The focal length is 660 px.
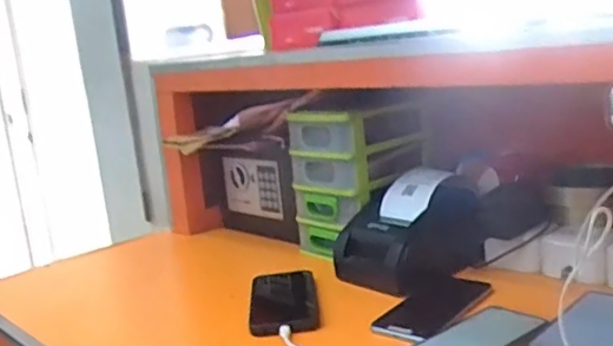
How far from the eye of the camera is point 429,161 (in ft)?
3.431

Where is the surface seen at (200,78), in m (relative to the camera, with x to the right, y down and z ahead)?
(-0.187, -0.167, 1.170)

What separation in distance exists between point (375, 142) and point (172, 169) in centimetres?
41.6

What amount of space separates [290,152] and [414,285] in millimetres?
296

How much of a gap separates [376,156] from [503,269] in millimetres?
256

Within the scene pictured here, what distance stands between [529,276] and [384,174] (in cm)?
27.4

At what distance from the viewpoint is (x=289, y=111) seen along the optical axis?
1003 millimetres

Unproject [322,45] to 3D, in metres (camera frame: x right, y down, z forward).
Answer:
(0.022, -0.175, 0.907)

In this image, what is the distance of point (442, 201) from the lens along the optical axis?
2.915 feet

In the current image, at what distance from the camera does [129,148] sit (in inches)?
91.46

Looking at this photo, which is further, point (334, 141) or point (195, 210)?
point (195, 210)

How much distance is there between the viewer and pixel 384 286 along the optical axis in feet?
2.811

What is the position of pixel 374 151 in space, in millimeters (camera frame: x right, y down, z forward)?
(104, -32, 1006)

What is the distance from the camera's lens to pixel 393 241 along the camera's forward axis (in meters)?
0.857

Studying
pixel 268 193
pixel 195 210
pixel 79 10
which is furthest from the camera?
pixel 79 10

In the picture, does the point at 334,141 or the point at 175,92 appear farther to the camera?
the point at 175,92

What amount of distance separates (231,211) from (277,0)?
15.85 inches

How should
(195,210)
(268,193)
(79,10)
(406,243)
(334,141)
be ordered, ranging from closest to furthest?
1. (406,243)
2. (334,141)
3. (268,193)
4. (195,210)
5. (79,10)

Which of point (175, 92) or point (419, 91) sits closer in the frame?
point (419, 91)

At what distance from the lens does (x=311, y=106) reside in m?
0.987

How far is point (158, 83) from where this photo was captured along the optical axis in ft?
3.745

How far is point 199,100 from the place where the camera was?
121.1cm

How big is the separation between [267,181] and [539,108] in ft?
1.509
